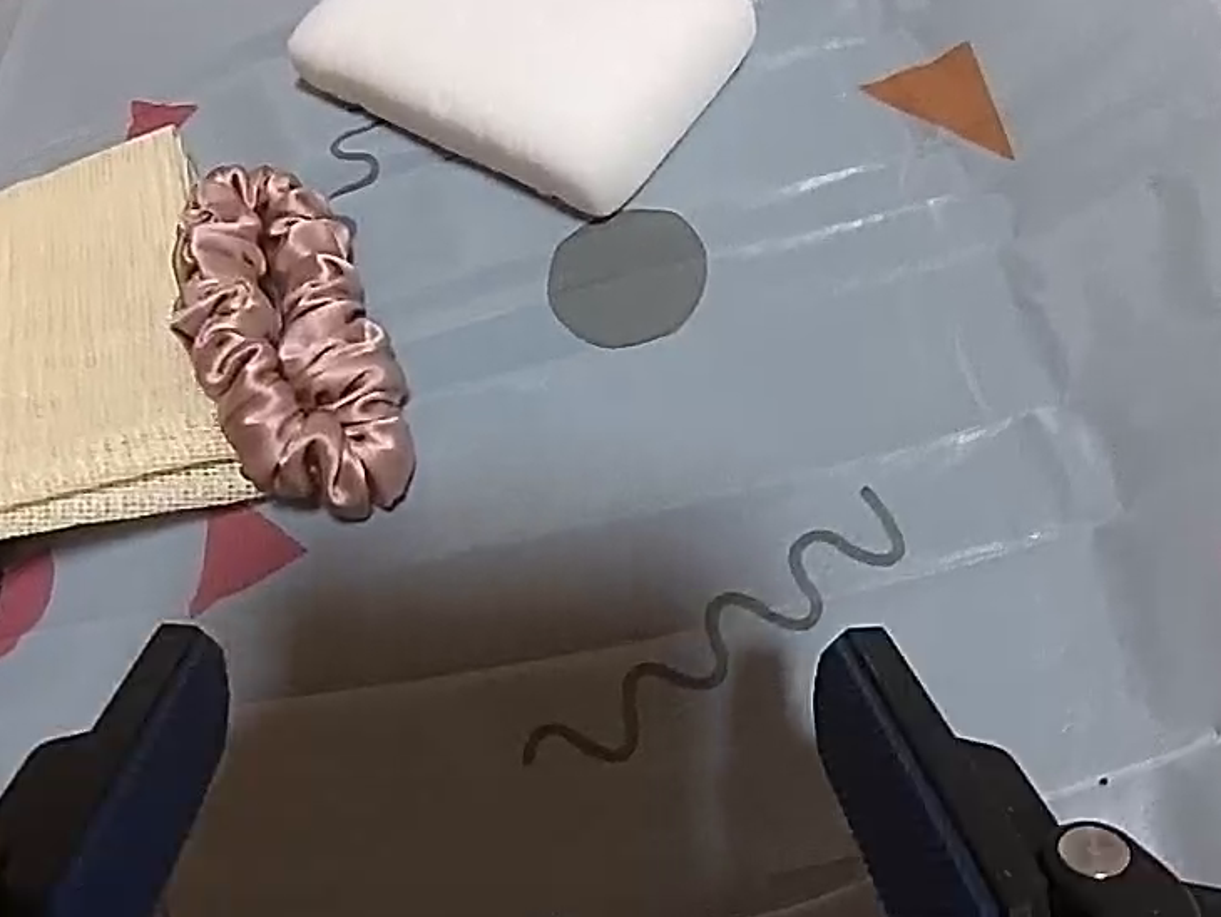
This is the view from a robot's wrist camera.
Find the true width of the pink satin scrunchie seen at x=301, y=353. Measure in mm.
34 millimeters
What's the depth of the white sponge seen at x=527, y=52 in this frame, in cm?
20.5 centimeters
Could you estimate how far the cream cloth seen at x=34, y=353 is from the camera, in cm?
19.5 centimeters
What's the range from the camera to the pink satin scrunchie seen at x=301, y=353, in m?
0.183 meters
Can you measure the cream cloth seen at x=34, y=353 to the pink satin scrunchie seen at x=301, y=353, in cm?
6.2 centimeters
